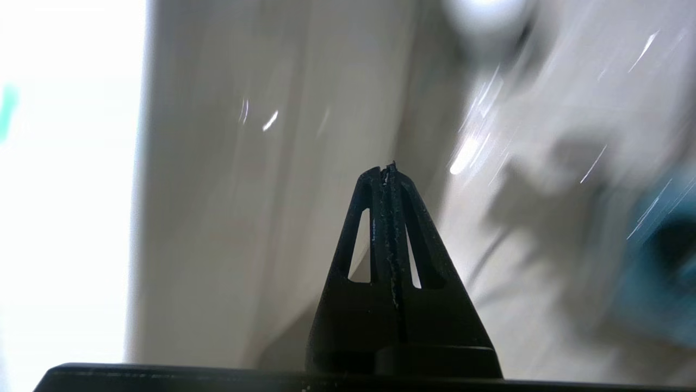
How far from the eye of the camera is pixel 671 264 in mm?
249

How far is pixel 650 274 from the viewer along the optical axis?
0.252 metres
